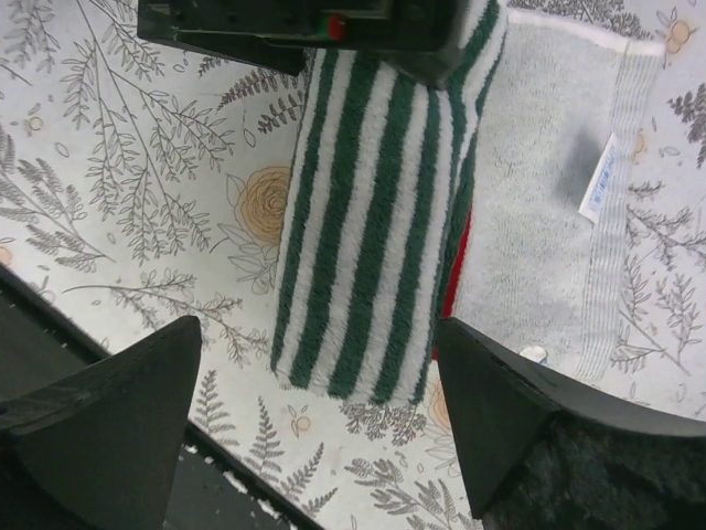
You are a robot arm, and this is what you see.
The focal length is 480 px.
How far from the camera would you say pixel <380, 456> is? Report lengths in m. 0.266 m
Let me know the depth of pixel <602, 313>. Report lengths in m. 0.274 m
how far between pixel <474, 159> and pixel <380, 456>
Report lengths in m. 0.166 m
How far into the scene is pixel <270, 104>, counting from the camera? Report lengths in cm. 23.3 cm
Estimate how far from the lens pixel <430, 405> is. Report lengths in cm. 26.7 cm
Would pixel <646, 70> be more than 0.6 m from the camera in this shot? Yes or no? no
